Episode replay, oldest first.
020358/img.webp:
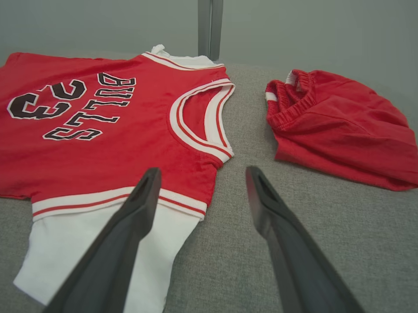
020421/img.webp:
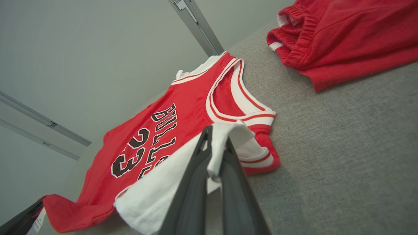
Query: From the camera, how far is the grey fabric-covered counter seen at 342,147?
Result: 0.125 m.
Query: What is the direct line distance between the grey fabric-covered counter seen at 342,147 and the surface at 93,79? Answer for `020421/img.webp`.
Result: 0.837 m.
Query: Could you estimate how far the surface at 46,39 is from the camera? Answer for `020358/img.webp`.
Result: 0.655 m.
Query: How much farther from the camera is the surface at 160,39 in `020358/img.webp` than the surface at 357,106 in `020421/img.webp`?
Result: 0.503 m.
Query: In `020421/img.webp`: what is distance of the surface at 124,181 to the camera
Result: 0.253 m.
